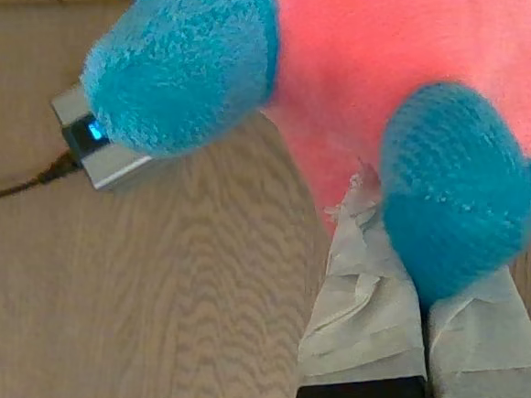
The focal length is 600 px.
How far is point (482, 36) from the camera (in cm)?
12.3
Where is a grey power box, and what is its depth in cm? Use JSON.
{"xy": [113, 163], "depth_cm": 56.4}
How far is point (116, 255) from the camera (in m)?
0.617
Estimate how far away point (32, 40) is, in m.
0.627
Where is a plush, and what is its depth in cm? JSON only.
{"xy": [345, 9], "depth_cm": 12.5}
